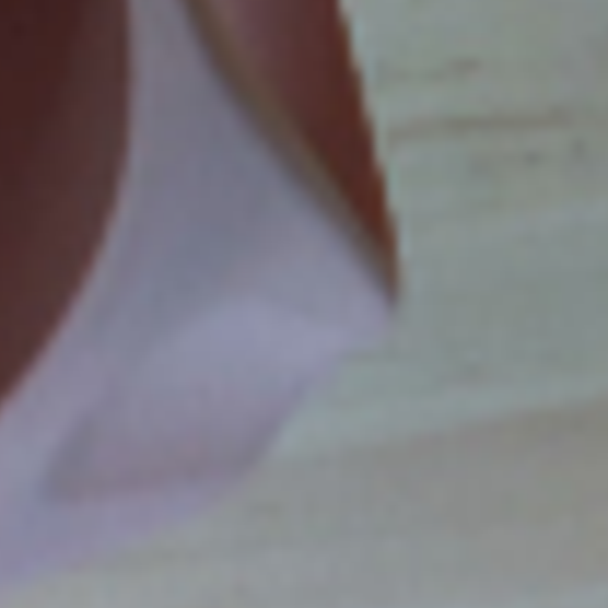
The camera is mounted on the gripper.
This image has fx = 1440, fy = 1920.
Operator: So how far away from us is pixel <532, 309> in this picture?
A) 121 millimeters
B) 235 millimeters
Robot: B
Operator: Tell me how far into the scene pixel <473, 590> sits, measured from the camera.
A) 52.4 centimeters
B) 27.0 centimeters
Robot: B
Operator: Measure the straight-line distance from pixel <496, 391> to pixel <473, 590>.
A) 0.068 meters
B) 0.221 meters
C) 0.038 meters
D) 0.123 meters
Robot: C
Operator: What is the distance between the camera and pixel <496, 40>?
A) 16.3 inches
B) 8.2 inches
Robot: B
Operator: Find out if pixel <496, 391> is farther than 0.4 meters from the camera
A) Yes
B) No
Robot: B
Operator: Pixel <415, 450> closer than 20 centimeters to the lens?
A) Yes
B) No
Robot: B
